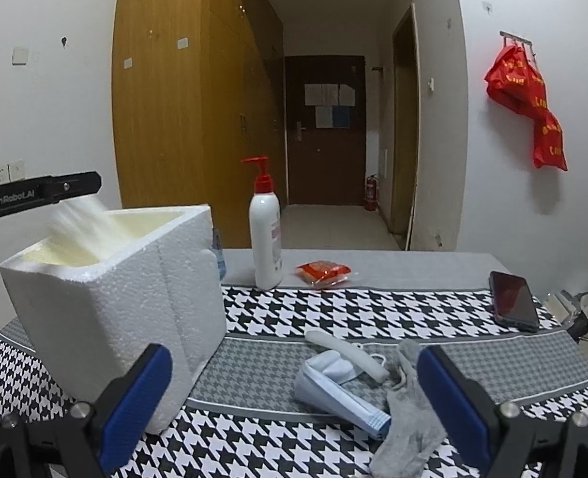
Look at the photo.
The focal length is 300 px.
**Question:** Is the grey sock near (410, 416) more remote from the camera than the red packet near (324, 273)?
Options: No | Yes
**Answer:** No

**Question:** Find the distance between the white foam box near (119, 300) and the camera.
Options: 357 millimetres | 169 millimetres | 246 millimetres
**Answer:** 169 millimetres

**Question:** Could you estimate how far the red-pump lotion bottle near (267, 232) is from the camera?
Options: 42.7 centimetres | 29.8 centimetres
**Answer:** 42.7 centimetres

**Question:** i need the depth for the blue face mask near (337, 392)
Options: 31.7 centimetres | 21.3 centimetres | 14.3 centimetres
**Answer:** 21.3 centimetres

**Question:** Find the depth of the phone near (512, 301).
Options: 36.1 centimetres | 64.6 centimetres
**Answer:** 36.1 centimetres

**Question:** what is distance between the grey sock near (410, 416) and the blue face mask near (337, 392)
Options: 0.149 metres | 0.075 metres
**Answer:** 0.075 metres

